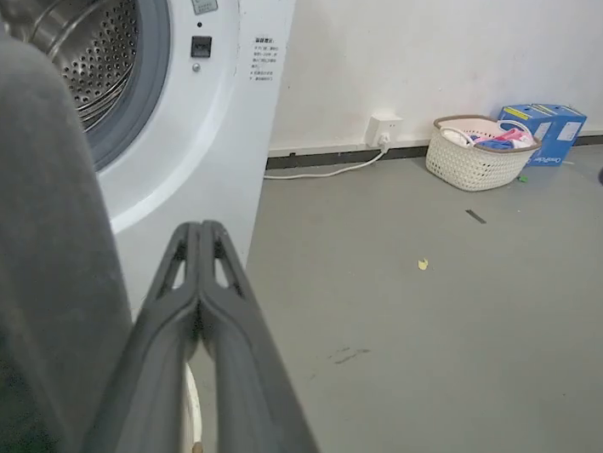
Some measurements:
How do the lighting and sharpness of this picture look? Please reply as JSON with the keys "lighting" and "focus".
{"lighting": "bright and fairly even", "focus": "gripper in the foreground is blurry, background is somewhat soft"}
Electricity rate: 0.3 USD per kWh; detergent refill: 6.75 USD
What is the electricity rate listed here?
0.3 USD per kWh
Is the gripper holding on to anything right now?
No, its jaws are closed together and don't appear to be holding anything.
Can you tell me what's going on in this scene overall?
A grey gripper reaches into view over a grey floor, next to a white front-loading washing machine with its drum visible. Along the pale wall there is a socket with a white cable plugged in, and farther back a woven basket of colourful items sits by some blue packaging. A few small scraps and marks are scattered on the floor.
distance camera the blue box near (548, 127)
Give it in meters. Answer in JSON.
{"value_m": 1.501}
If I'm looking through this camera, how far away is the spot at (451, 197) in meters? Answer in JSON.
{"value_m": 1.331}
